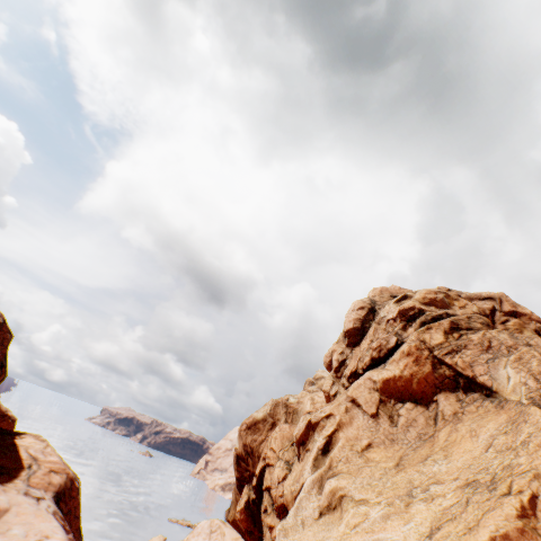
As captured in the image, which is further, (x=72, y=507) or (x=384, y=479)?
(x=72, y=507)

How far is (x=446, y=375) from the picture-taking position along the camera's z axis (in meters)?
21.3

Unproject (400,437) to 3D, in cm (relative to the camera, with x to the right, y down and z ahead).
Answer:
(721, 924, 1939)

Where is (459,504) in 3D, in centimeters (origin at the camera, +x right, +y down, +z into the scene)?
(775, 959, 1431)

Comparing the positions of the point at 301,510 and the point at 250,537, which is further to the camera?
the point at 250,537

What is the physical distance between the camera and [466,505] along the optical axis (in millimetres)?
14091

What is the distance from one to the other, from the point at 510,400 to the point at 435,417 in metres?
4.04

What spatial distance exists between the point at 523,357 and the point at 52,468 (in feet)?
104

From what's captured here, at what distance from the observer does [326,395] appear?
2730 centimetres

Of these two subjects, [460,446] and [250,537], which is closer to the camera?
[460,446]

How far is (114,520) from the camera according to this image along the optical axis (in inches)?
2821

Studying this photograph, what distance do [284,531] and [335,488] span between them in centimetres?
289

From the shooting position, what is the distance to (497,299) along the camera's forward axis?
2994cm

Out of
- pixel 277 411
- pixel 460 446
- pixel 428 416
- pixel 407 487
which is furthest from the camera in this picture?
pixel 277 411

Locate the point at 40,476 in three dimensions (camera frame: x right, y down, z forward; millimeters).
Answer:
(-14697, 13314, 23874)

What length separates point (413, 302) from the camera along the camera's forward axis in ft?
85.5

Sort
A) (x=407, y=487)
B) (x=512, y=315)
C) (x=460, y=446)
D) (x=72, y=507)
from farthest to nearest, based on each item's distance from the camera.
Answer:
(x=512, y=315)
(x=72, y=507)
(x=460, y=446)
(x=407, y=487)

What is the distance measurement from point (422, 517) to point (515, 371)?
11064mm

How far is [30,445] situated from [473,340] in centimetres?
3168

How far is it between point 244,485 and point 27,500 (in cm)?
2205

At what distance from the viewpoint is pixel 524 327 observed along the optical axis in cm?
2833

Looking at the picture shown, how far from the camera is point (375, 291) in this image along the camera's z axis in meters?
32.1

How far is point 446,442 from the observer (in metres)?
18.0
